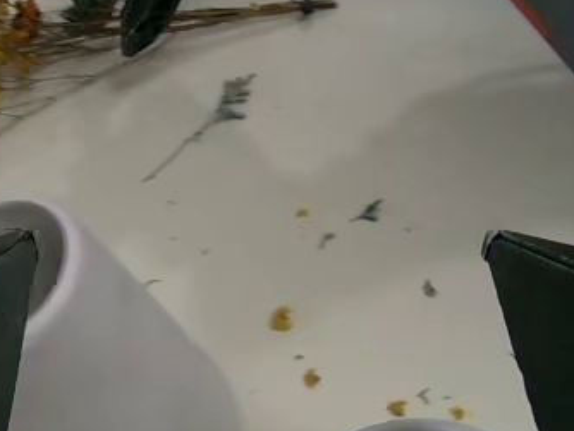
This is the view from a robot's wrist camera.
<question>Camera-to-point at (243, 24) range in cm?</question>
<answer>44.4cm from the camera.</answer>
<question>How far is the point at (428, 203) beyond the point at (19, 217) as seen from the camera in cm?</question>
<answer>That's about 14.0cm.</answer>
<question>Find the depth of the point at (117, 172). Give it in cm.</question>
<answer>It's about 38.4cm away.</answer>
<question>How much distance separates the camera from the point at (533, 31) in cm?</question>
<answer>Approximately 38.7cm.</answer>
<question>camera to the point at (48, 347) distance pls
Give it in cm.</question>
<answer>Approximately 16.7cm.</answer>
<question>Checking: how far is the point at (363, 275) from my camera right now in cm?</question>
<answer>The point at (363, 275) sits about 31.4cm away.</answer>
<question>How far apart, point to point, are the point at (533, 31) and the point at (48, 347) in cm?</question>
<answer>roughly 32.3cm</answer>
